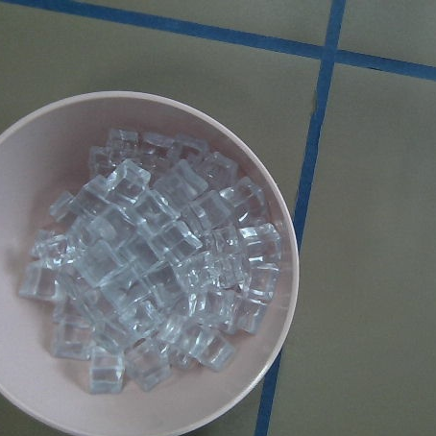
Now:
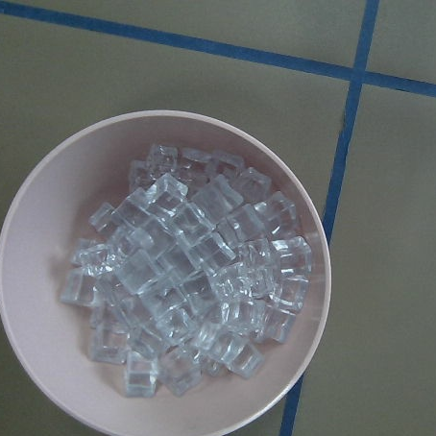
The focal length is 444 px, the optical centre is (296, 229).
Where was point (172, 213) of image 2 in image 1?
[134, 201]
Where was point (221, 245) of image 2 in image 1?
[186, 234]
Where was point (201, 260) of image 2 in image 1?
[165, 250]
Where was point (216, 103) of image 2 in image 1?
[181, 85]
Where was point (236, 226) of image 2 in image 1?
[202, 213]
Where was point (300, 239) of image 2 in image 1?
[269, 226]
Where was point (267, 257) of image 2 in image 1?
[235, 246]
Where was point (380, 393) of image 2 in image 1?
[358, 382]
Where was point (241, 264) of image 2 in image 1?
[208, 253]
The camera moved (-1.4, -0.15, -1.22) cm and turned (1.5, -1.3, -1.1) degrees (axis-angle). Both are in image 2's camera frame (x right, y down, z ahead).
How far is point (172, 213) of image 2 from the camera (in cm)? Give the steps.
Same point in image 1: (134, 201)
Lens distortion: small
Without the rotation = (134, 201) rotated by (-1.5, 1.3, 1.1) degrees = (146, 210)
Shift in x = 146 - 172 = -26 px
Pixels from centre = 146 - 296 = -150 px
Depth = (focal length * move right - pixels from centre * move ahead) / shift = (444 * (-1.4) - (-150) * (-1.22)) / (-26) = (-621.6 - 183) / (-26) = -804.6 / (-26) = 30.9 cm
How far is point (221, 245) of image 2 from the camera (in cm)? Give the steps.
Same point in image 1: (186, 234)
Lens distortion: small
Without the rotation = (186, 234) rotated by (-1.5, 1.3, 1.1) degrees = (196, 244)
Shift in x = 196 - 221 = -25 px
Pixels from centre = 196 - 296 = -100 px
Depth = (focal length * move right - pixels from centre * move ahead) / shift = (444 * (-1.4) - (-100) * (-1.22)) / (-25) = (-621.6 - 122) / (-25) = -743.6 / (-25) = 29.7 cm
